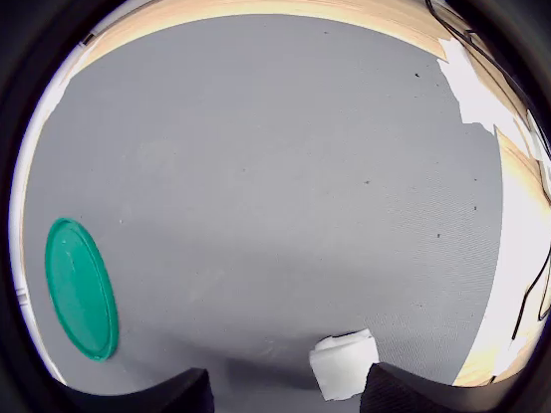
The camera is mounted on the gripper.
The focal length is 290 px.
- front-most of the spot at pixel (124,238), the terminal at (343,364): the terminal at (343,364)
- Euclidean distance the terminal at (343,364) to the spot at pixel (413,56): 145 mm
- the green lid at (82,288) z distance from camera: 101 mm
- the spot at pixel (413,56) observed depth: 101 mm
